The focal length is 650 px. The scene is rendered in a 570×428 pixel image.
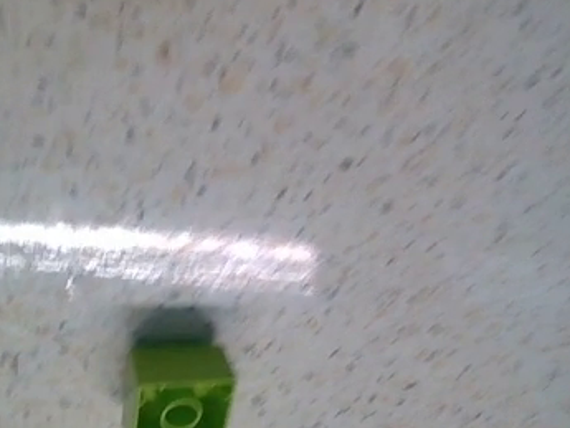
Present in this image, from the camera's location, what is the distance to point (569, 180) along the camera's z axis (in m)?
0.24

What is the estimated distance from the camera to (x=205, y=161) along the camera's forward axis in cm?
19.3

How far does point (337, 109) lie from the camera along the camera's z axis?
19.9cm

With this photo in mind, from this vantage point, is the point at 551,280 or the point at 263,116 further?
the point at 551,280

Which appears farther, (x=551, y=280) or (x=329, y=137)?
(x=551, y=280)

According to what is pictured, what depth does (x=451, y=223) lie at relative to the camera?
235 millimetres

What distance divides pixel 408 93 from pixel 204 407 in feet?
0.40

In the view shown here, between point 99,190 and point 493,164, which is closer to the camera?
point 99,190

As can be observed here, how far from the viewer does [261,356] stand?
0.23m

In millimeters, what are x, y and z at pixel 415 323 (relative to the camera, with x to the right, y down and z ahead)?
(51, 43, 251)

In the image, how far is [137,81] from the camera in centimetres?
17.6

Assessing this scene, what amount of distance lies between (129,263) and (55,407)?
0.193ft

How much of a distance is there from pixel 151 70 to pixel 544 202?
15.6 centimetres

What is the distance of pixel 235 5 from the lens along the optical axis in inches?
6.91

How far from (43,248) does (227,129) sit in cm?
6.4

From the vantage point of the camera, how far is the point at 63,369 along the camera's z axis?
0.21 metres

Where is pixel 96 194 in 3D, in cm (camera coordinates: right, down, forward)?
(-5.4, -0.6, 18.6)

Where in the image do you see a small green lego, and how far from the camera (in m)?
[180, 400], 0.202 m
